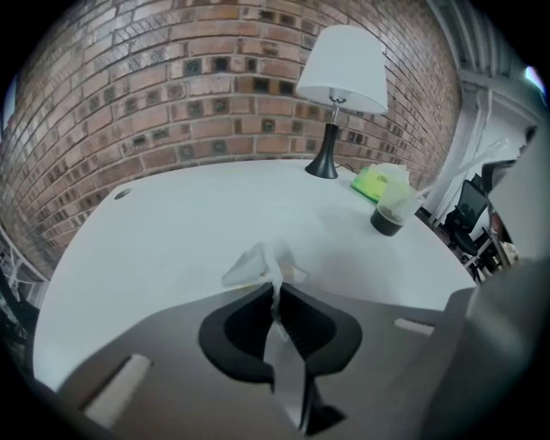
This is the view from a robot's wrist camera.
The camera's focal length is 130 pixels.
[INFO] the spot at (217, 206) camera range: 8.0 in.
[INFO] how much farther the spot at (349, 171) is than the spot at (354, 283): 10.8 in.
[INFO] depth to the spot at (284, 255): 5.6 in.
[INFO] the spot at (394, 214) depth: 5.9 in.
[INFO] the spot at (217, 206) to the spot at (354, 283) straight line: 8.5 in.
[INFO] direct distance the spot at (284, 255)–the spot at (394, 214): 6.7 in.
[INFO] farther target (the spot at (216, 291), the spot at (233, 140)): The spot at (233, 140).
